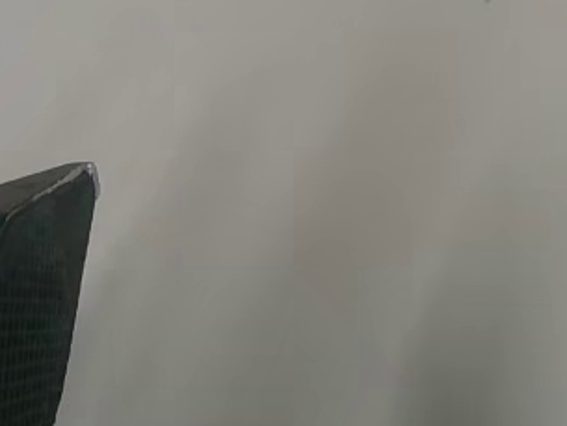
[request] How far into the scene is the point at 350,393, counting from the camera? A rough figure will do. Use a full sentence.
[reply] Along the camera's viewing axis, the point at 350,393 is 6 inches out.
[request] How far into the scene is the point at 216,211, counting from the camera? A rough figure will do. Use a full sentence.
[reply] Along the camera's viewing axis, the point at 216,211 is 7 inches out.
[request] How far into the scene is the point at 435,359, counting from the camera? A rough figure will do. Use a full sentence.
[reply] Along the camera's viewing axis, the point at 435,359 is 6 inches out.
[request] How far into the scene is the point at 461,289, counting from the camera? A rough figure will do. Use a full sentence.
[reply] Along the camera's viewing axis, the point at 461,289 is 6 inches out.
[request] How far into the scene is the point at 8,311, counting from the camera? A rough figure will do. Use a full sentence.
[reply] Along the camera's viewing axis, the point at 8,311 is 3 inches out.
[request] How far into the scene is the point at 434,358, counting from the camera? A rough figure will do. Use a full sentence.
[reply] Along the camera's viewing axis, the point at 434,358 is 6 inches out.
